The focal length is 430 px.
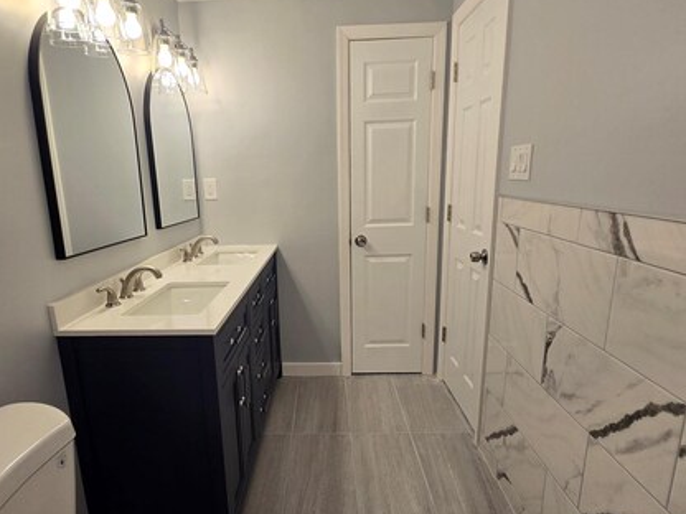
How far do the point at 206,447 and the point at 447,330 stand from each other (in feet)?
5.69

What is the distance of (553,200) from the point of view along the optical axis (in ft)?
4.77

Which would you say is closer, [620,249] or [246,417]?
[620,249]

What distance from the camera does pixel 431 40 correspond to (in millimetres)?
2584

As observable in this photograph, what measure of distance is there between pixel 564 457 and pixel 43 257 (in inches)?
67.0

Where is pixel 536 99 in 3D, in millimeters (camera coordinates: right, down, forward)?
(650, -527, 1590)

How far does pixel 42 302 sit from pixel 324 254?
1.76 meters

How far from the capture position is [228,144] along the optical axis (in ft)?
8.72

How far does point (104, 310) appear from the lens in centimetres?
145

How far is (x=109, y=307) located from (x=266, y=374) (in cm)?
101

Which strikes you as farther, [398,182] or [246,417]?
[398,182]

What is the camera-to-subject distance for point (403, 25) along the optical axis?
2.56m

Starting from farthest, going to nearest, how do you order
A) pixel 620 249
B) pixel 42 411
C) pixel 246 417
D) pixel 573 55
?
pixel 246 417 → pixel 573 55 → pixel 620 249 → pixel 42 411

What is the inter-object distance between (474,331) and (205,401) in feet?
4.66

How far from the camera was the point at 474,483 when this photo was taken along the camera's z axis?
1.89 m

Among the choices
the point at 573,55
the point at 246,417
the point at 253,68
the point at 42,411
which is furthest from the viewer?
the point at 253,68

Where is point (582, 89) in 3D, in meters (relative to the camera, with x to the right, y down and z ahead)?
(0.66, -0.46, 1.32)

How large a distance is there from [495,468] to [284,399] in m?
1.24

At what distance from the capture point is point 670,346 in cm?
95

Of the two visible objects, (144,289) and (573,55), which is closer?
(573,55)

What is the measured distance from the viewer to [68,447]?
0.88 metres

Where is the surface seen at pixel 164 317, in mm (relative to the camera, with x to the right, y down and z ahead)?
(-614, 209, 1390)

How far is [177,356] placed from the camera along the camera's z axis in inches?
50.4
